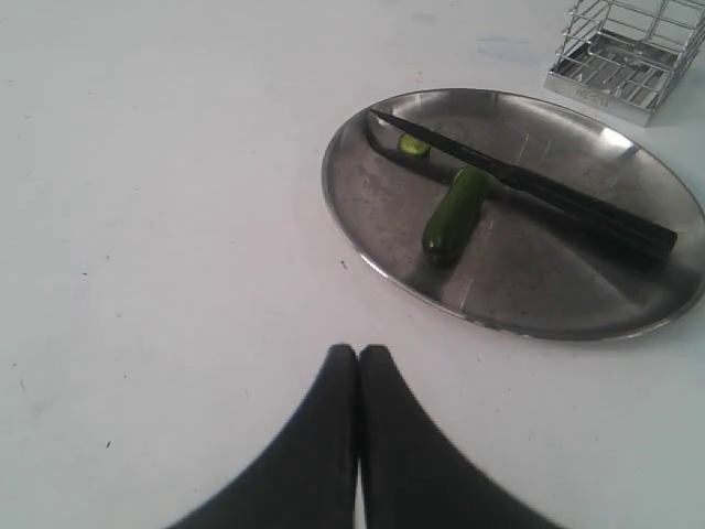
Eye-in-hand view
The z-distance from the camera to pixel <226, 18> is 58.2 centimetres.
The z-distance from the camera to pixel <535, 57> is 57.8 centimetres.
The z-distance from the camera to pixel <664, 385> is 28.0 centimetres.
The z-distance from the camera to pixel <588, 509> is 22.9 centimetres.
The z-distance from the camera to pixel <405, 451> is 7.7 centimetres.
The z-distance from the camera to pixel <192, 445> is 23.3 centimetres.
